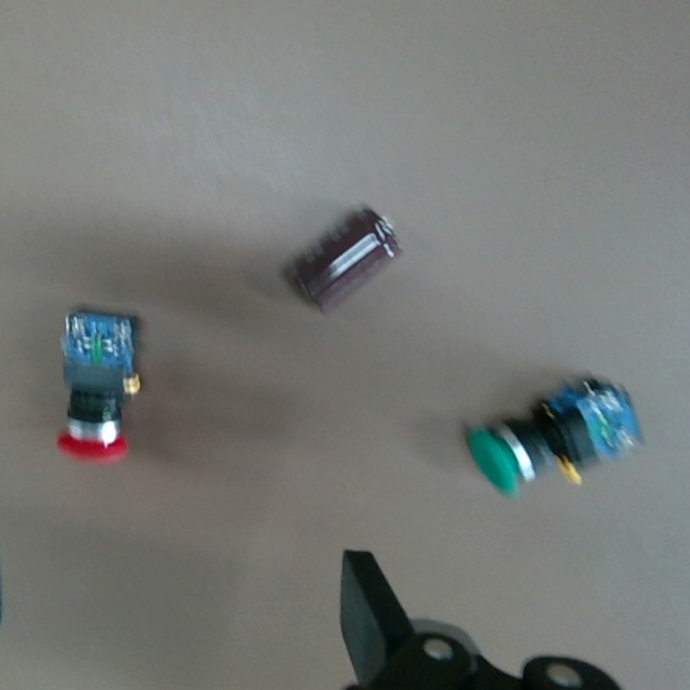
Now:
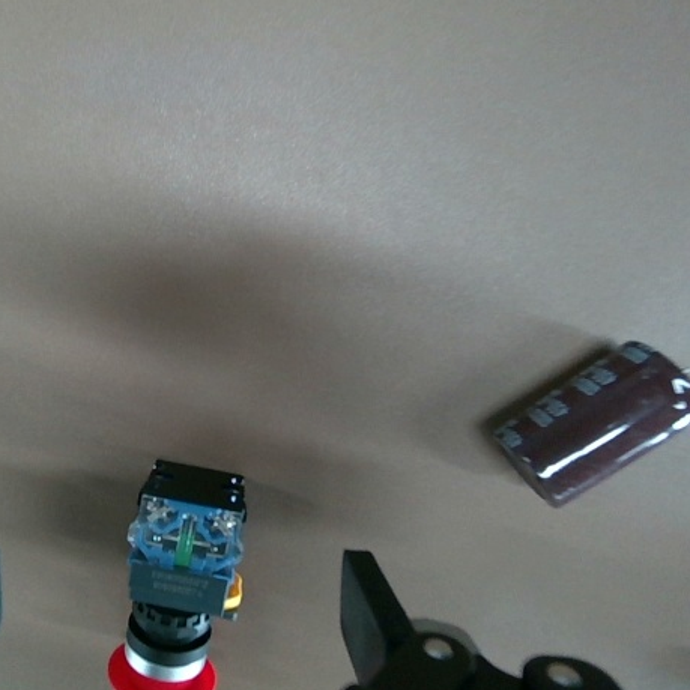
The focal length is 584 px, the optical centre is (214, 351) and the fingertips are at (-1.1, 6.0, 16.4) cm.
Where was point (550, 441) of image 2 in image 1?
[315, 273]
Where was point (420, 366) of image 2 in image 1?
[244, 235]
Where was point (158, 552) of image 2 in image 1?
[80, 355]
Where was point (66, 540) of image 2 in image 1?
[26, 363]
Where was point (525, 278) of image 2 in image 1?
[302, 173]
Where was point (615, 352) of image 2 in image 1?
[354, 215]
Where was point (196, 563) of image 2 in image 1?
[104, 362]
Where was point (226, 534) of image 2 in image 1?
[122, 342]
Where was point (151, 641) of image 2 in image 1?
[82, 415]
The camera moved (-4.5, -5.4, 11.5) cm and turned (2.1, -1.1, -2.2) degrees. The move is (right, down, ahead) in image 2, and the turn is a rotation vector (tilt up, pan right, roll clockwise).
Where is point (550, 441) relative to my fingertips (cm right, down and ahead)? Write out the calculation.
Match in image 1: (315, 273)
Lens distortion: small
With the camera's turn undone = (315, 273) rotated by (-2.1, 1.1, 2.2) degrees = (329, 299)
Shift in x = 329 - 550 = -221 px
Pixels from centre = 329 - 214 = 115 px
Depth = (focal length · move right - pixels from centre · move ahead) / shift = (584 · (-4.5) - 115 · 11.5) / (-221) = (-2628 - 1322.5) / (-221) = -3950.5 / (-221) = 17.9 cm
Right of the camera = (x - centre x) · depth / focal length = (550 - 214) · 17.9 / 584 = 10.3 cm
Down from the camera = (y - centre y) · depth / focal length = (441 - 351) · 17.9 / 584 = 2.8 cm
From the fingertips = (right, down, depth) - fingertips = (10.3, 2.8, 17.9) - (-1.1, 6.0, 16.4) = (11.4, -3.2, 1.5) cm
If I closed now, would that point be between the fingertips? no
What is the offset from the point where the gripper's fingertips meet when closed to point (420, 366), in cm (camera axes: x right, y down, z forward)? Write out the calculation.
Match in image 1: (244, 235)
Lens distortion: small
With the camera's turn undone = (244, 235) rotated by (-2.1, 1.1, 2.2) degrees = (259, 258)
Shift in x = 259 - 420 = -161 px
Pixels from centre = 259 - 214 = 45 px
Depth = (focal length · move right - pixels from centre · move ahead) / shift = (584 · (-4.5) - 45 · 11.5) / (-161) = (-2628 - 517.5) / (-161) = -3145.5 / (-161) = 19.5 cm
Right of the camera = (x - centre x) · depth / focal length = (420 - 214) · 19.5 / 584 = 6.9 cm
Down from the camera = (y - centre y) · depth / focal length = (366 - 351) · 19.5 / 584 = 0.5 cm
From the fingertips = (right, down, depth) - fingertips = (6.9, 0.5, 19.5) - (-1.1, 6.0, 16.4) = (8.0, -5.5, 3.1) cm
If I closed now, would that point be between the fingertips? no
